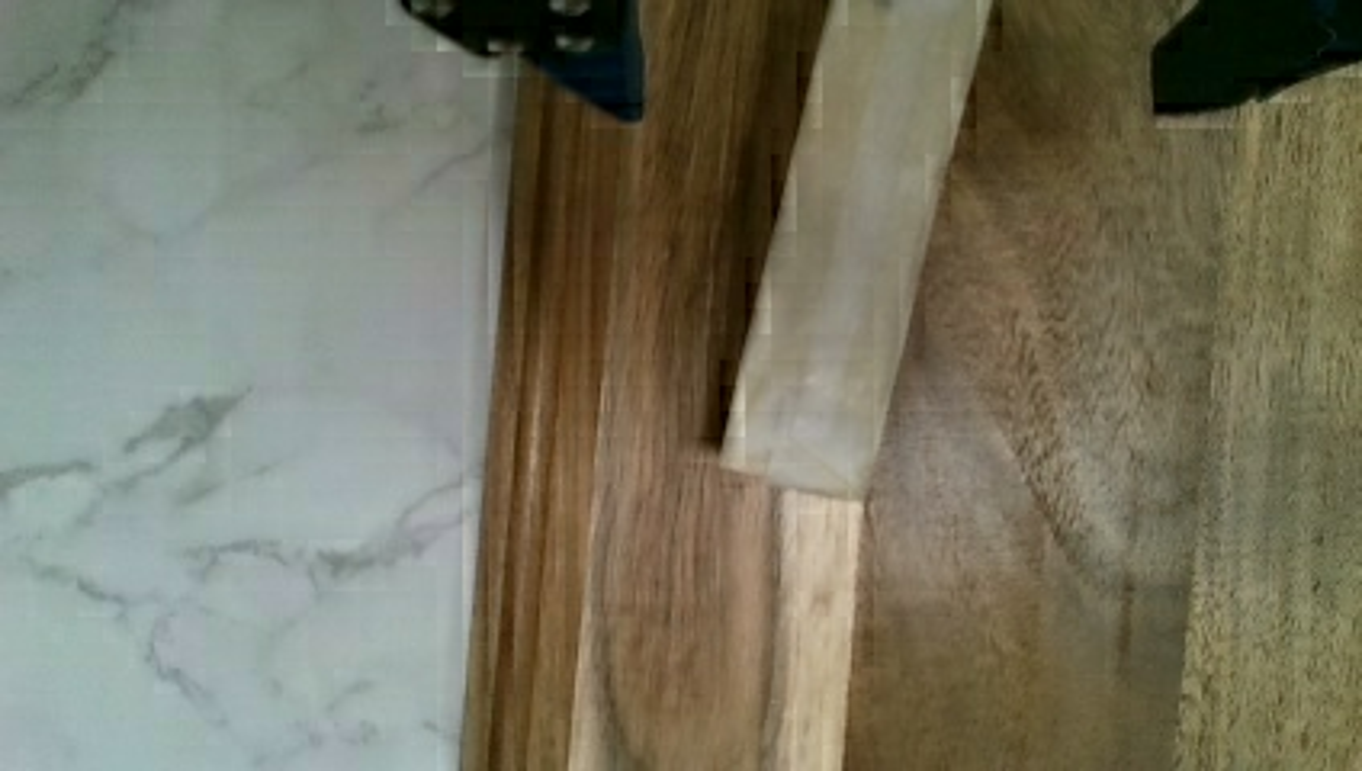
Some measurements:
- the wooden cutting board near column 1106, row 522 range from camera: 226 mm.
